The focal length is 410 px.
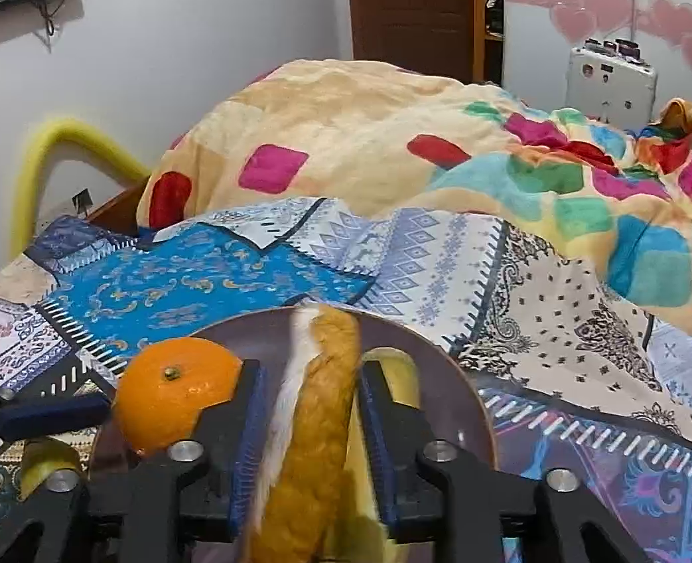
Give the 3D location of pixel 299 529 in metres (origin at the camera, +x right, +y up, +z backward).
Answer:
(-0.012, -0.075, -0.107)

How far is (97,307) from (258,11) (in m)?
1.93

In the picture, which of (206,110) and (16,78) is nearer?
(16,78)

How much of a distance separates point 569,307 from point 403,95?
0.58 meters

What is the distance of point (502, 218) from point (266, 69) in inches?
73.37

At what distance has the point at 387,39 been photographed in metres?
2.32

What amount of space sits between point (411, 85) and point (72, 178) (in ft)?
3.47

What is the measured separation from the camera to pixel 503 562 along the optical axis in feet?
0.17

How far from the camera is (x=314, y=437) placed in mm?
98

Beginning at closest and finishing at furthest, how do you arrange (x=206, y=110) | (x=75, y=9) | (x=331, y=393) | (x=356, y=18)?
(x=331, y=393) → (x=75, y=9) → (x=206, y=110) → (x=356, y=18)

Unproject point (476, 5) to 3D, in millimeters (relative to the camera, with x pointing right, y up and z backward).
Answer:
(627, 1239, -1492)

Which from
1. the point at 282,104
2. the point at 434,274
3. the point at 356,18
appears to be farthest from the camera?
the point at 356,18

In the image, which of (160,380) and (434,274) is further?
(434,274)

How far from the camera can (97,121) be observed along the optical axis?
109.8 centimetres

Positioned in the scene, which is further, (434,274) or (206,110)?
(206,110)

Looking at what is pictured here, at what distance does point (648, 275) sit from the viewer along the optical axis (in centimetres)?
36.9

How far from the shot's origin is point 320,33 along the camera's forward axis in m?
2.20

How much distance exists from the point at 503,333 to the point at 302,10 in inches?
91.08

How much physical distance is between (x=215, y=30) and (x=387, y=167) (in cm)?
145.8

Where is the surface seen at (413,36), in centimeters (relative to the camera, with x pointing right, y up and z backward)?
(45.3, 152.3, -222.7)

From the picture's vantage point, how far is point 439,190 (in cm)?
42.4

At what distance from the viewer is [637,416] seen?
0.598ft

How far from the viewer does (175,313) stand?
0.28 metres
